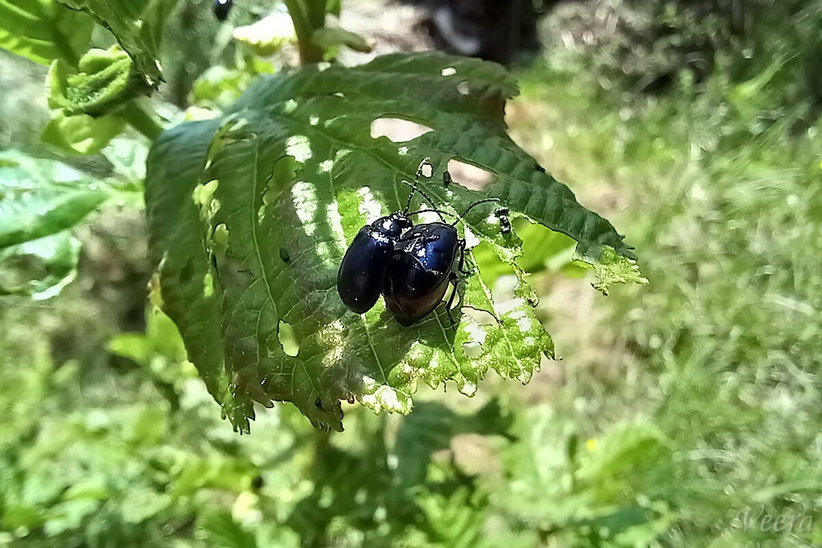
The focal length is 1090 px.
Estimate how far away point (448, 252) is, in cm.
6.8
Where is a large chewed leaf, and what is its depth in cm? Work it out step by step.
Position in the image: (304, 218)
Opposite edges: (159, 274), (567, 189)
Size in pixels = √((567 - 159)² + (274 - 189)²) = 417 px
Actual size ≈ 2.6 cm
Depth = focal length × actual size / size in pixels = 1090 × 2.6 / 417 = 6.8 cm
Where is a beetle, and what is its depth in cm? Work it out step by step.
Position in the image: (373, 254)
Opposite edges: (345, 304), (429, 158)
Size in pixels = √((429 - 345)² + (304 - 158)²) = 168 px
Actual size ≈ 1.0 cm
Depth = focal length × actual size / size in pixels = 1090 × 1.0 / 168 = 6.5 cm
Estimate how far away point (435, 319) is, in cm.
6.5
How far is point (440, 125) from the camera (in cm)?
7.0
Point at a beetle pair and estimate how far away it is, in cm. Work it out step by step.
Position in the image: (403, 263)
Opposite edges: (347, 306), (496, 199)
Size in pixels = √((496 - 347)² + (306 - 199)²) = 183 px
Actual size ≈ 1.1 cm
Depth = focal length × actual size / size in pixels = 1090 × 1.1 / 183 = 6.6 cm
